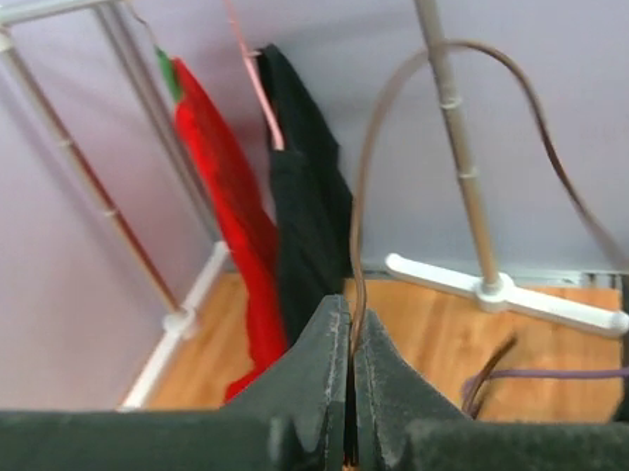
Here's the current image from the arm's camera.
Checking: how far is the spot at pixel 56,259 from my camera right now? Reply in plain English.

The distance between the lens and the spot at pixel 56,259 is 83.8cm.

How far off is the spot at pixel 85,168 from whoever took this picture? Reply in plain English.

The spot at pixel 85,168 is at a depth of 81.8cm.

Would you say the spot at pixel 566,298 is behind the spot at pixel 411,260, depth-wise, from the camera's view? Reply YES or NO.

NO

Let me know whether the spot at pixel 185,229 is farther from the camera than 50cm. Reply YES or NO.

YES

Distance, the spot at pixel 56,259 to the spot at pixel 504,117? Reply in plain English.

The spot at pixel 504,117 lies at a distance from the spot at pixel 56,259 of about 62.9cm.

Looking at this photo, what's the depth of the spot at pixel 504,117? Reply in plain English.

Measured from the camera, the spot at pixel 504,117 is 79.5cm away.

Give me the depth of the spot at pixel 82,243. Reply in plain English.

The distance between the lens and the spot at pixel 82,243 is 87.8cm.

